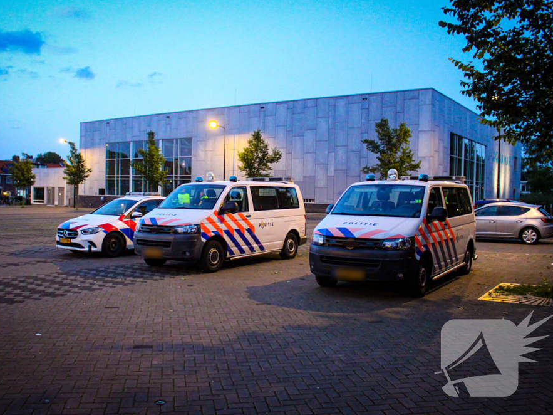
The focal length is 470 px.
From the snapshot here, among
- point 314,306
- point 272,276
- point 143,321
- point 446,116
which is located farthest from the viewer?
point 446,116

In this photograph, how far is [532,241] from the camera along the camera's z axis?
696 inches

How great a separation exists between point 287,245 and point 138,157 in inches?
1628

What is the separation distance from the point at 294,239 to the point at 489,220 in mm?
9499

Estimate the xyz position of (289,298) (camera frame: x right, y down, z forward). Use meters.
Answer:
(0.22, 1.54, 7.94)

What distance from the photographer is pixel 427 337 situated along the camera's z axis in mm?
5861

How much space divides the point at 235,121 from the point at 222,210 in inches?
1369

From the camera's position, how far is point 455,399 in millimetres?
4106

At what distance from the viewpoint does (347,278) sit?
7796 millimetres

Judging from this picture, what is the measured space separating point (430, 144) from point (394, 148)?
553cm

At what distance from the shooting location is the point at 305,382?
436 centimetres

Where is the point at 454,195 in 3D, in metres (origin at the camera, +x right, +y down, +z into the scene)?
(3.70, -0.24, 9.91)

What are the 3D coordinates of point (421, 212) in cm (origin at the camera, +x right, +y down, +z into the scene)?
(255, 8, 835)

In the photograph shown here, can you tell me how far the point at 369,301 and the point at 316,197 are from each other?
1276 inches

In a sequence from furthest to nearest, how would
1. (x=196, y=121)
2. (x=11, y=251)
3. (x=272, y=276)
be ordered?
(x=196, y=121) → (x=11, y=251) → (x=272, y=276)

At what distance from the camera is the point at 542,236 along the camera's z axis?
694 inches

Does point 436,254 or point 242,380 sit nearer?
point 242,380

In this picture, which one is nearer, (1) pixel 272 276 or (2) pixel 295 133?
(1) pixel 272 276

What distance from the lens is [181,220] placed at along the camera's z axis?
10173 mm

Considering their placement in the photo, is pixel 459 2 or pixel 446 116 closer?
pixel 459 2

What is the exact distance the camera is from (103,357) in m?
4.91

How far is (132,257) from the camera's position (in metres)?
12.6

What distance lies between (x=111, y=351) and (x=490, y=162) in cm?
5240
